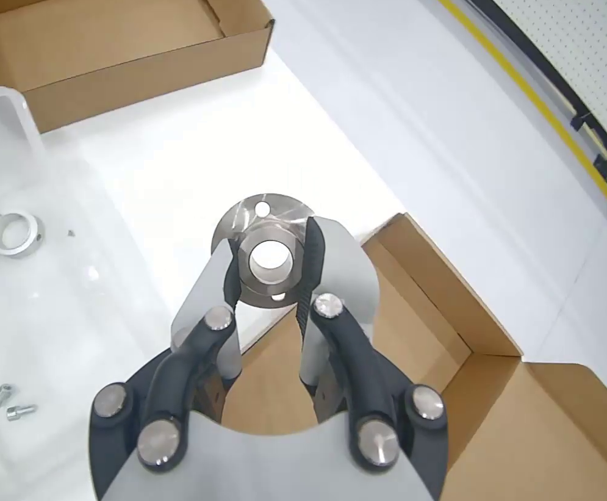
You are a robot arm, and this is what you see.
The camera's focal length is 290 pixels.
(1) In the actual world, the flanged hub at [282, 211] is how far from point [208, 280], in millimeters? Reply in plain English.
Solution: They're about 43 mm apart.
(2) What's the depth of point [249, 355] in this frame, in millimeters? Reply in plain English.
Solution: Roughly 308 mm.
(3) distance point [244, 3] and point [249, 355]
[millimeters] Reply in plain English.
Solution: Around 434 mm.
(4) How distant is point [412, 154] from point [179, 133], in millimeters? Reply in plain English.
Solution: approx 948 mm
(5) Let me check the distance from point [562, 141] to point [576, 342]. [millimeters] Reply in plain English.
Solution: About 877 mm apart.
